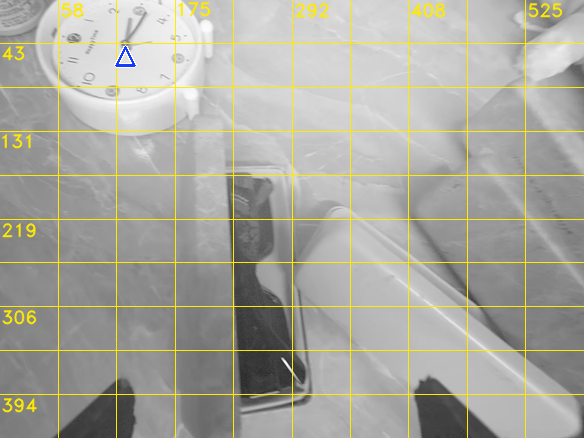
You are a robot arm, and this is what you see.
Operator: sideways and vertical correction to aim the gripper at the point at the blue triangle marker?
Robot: left: 12.7 centimeters; up: 7.8 centimeters
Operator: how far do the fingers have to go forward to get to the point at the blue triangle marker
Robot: approx. 21.9 centimeters
